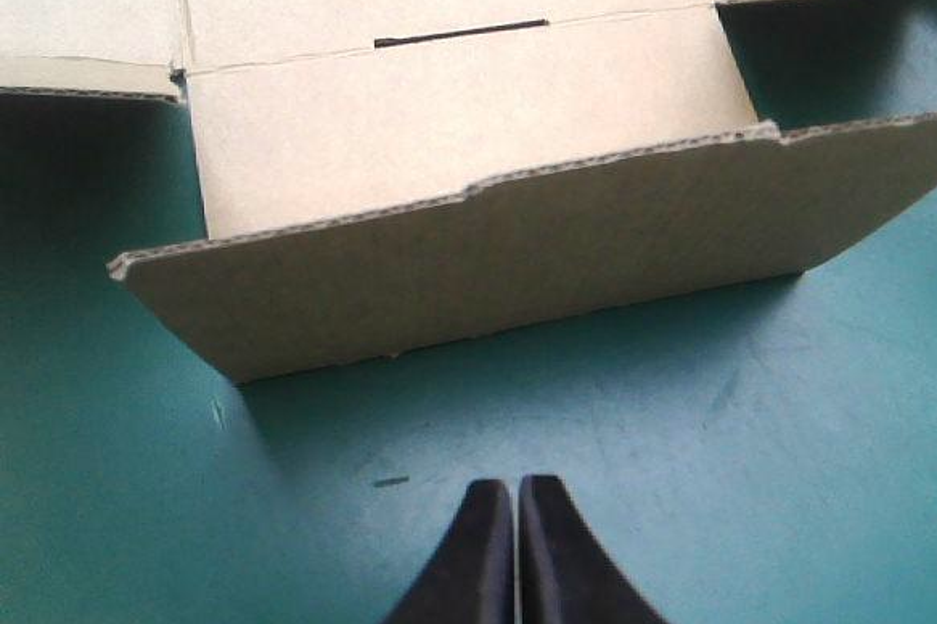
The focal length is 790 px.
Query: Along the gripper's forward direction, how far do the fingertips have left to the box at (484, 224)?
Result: 2.2 inches.
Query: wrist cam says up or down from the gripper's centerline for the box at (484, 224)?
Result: Up.
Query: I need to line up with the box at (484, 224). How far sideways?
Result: 0.2 inches to the left.
